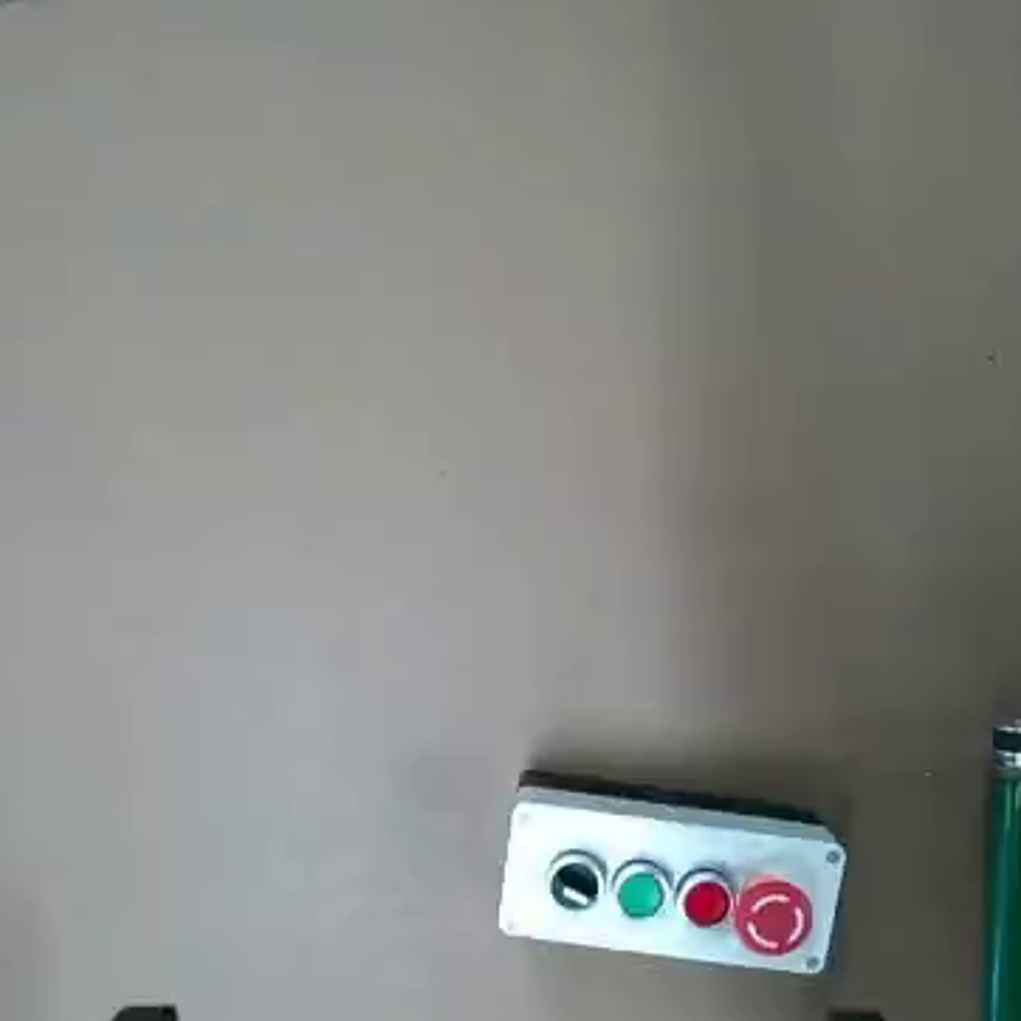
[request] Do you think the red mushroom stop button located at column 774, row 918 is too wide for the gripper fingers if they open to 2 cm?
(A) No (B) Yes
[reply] (B)
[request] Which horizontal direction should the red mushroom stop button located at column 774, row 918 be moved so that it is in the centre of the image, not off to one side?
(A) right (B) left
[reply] (B)
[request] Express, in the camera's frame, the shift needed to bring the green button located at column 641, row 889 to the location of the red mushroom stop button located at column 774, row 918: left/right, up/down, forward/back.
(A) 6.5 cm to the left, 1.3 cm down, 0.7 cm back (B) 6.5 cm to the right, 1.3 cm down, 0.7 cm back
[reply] (B)
